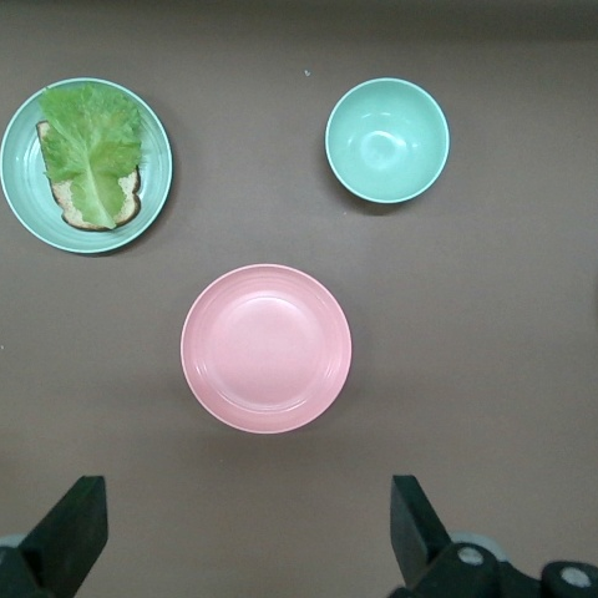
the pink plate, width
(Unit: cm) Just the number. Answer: 19.8
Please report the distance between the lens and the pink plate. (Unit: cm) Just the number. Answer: 58.1
